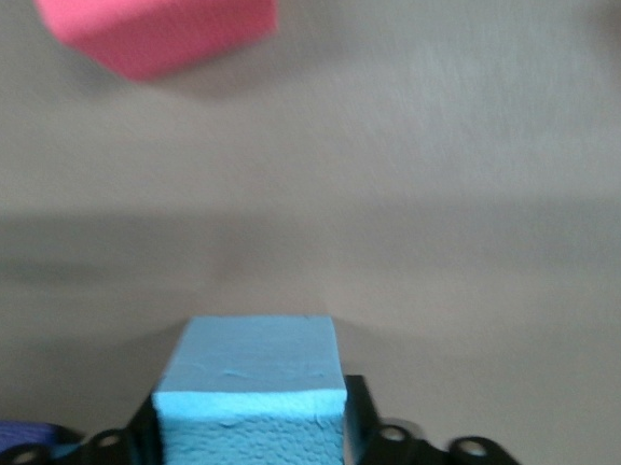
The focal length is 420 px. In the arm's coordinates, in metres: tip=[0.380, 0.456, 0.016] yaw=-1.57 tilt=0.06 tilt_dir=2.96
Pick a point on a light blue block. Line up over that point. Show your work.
Light blue block: pixel (249, 398)
Where the gripper would land: (261, 393)
Error right in the picture ~ 0.000 m
Error up in the picture ~ 0.021 m
Picture right, in the arm's axes = (cos(yaw), sin(yaw)) = (cos(-1.57), sin(-1.57)) = (0.001, -1.000)
Picture up, in the arm's axes = (-sin(yaw), cos(yaw)) = (1.000, 0.001)
Move = error right * picture right + error up * picture up = 0.000 * (0.001, -1.000) + 0.021 * (1.000, 0.001) = (0.021, 0.000) m
Goal = tip + move = (0.380, 0.456) + (0.021, 0.000) = (0.401, 0.456) m
Distance to move = sqrt(0.021**2 + 0.000**2) = 0.021 m
Lined up already (within 0.02 m)? 0.021 >= 0.02, so no
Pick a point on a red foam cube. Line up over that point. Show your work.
Red foam cube: pixel (143, 29)
Where the gripper would land: (261, 393)
Error right in the picture ~ -0.028 m
Error up in the picture ~ 0.126 m
Picture right, in the arm's axes = (cos(yaw), sin(yaw)) = (cos(-1.57), sin(-1.57)) = (0.001, -1.000)
Picture up, in the arm's axes = (-sin(yaw), cos(yaw)) = (1.000, 0.001)
Move = error right * picture right + error up * picture up = -0.028 * (0.001, -1.000) + 0.126 * (1.000, 0.001) = (0.126, 0.028) m
Goal = tip + move = (0.380, 0.456) + (0.126, 0.028) = (0.506, 0.484) m
Distance to move = sqrt(0.126**2 + 0.028**2) = 0.129 m
Lined up already (within 0.02 m)? 0.129 >= 0.02, so no
